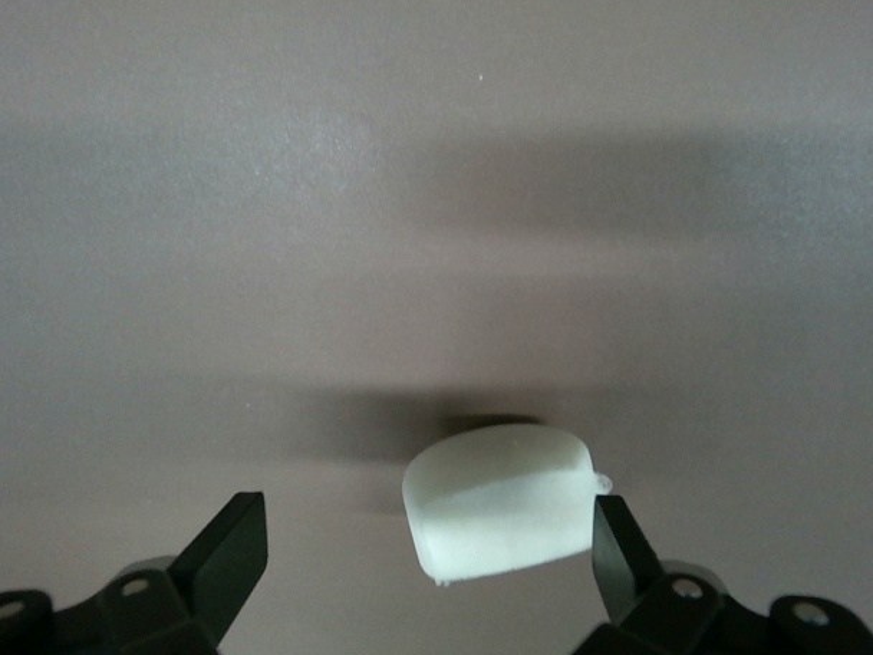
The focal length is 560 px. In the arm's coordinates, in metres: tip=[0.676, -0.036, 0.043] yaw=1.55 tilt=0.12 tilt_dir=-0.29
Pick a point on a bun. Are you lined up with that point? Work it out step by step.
Bun: pixel (500, 500)
Where the gripper would land: (430, 520)
Error right in the image ≈ 0.021 m
Error up in the image ≈ 0.005 m
Image right, in the arm's axes = (cos(yaw), sin(yaw)) = (cos(1.55), sin(1.55)) = (0.021, 1.000)
Image up, in the arm's axes = (-sin(yaw), cos(yaw)) = (-1.000, 0.021)
Move = error right × image right + error up × image up = 0.021 × (0.021, 1.000) + 0.005 × (-1.000, 0.021) = (-0.005, 0.021) m
Target = tip + move = (0.676, -0.036) + (-0.005, 0.021) = (0.671, -0.015) m
Distance to move = √((-0.005)² + 0.021²) = 0.022 m
Lined up (within 0.02 m)? 0.022 ≥ 0.02, so no
